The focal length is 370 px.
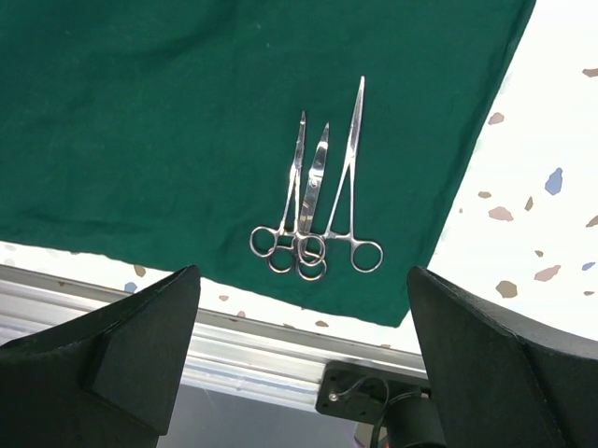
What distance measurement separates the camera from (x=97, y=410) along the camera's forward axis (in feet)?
0.252

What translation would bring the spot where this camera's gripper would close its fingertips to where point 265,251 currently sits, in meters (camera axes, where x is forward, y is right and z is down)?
(0.172, -0.034, 0.001)

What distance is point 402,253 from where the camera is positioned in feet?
1.021

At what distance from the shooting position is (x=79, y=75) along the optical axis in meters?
0.270

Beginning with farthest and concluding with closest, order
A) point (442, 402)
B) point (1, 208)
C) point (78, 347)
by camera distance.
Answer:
point (1, 208), point (442, 402), point (78, 347)

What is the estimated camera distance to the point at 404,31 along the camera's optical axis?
242 mm

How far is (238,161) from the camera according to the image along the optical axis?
292 millimetres

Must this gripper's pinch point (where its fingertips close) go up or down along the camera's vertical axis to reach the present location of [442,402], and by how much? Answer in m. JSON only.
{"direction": "down", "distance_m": 0.035}

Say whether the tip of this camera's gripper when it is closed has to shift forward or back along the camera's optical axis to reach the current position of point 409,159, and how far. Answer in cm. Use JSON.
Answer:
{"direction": "forward", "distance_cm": 12.8}

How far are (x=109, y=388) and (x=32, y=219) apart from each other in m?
0.326

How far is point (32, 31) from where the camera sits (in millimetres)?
261

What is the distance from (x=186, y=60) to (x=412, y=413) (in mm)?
358

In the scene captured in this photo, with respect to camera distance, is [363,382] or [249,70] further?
[363,382]

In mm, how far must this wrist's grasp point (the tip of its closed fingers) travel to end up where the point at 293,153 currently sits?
156

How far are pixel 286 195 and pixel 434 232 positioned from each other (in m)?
0.124

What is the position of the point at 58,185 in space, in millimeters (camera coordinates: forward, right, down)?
(314, -215, -39)

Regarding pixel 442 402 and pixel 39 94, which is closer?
pixel 442 402

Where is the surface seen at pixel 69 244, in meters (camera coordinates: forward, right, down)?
(0.335, -0.218, 0.013)

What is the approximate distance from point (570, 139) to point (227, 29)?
0.257m

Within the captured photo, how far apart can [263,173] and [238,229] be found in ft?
0.179

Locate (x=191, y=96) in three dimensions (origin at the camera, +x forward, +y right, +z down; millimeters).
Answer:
(274, -87, -100)

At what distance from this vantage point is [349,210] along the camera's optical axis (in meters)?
0.300

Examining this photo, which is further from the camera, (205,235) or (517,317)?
(205,235)

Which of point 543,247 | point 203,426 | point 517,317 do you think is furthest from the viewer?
point 203,426

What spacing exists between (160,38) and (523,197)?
0.969 ft

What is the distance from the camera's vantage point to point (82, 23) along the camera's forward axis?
0.255 m

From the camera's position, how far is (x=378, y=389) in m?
0.373
